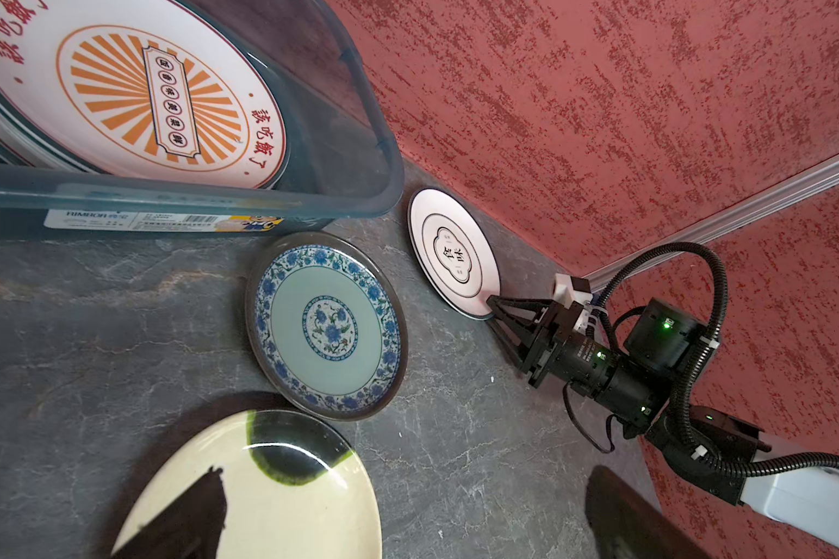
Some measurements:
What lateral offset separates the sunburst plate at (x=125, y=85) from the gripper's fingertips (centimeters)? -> 17.8 to the left
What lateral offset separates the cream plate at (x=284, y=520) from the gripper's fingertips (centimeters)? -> 7.3 to the left
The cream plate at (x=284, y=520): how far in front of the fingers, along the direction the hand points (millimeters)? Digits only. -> 79
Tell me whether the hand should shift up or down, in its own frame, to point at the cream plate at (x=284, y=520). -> down
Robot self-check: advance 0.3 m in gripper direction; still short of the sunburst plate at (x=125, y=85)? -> nope
